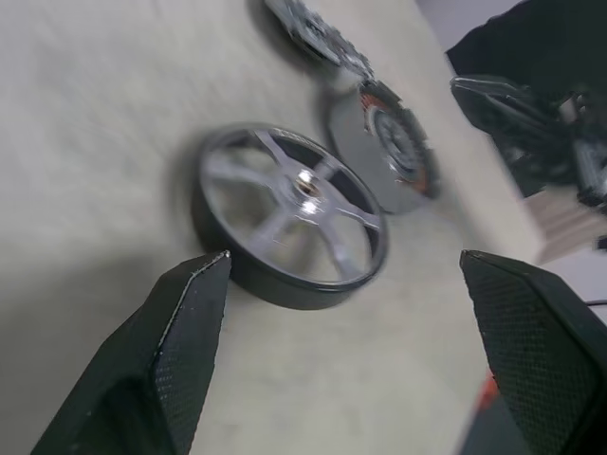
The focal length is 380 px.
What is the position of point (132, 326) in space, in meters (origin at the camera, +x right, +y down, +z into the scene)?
(-0.029, 0.017, 0.064)

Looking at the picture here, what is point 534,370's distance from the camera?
7.0cm

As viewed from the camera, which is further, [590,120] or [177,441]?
[590,120]

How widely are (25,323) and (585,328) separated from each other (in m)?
0.12

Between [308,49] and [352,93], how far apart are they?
0.134 ft

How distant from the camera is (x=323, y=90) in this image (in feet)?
0.87

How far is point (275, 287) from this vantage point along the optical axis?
12.5 cm

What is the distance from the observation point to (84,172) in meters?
0.12

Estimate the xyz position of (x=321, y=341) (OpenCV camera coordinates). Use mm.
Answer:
(8, 46, 155)

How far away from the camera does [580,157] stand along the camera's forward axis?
0.21 m

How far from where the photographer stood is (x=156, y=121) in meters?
0.15

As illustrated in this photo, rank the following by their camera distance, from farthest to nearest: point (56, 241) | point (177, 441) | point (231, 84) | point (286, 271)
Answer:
1. point (231, 84)
2. point (286, 271)
3. point (56, 241)
4. point (177, 441)

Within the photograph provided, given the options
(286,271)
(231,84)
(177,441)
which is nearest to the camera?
(177,441)

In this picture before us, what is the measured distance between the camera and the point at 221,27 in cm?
20.8

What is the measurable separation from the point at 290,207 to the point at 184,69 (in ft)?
0.29

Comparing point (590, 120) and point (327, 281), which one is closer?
point (327, 281)

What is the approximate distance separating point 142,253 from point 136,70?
0.263 feet

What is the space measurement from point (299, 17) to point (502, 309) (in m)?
0.23

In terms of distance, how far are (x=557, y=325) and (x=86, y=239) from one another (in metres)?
0.12

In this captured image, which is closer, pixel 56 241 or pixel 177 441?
pixel 177 441

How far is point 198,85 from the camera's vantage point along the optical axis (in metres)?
0.17

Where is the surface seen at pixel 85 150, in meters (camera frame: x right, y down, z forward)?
(-0.071, -0.026, 0.122)

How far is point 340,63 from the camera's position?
260 mm
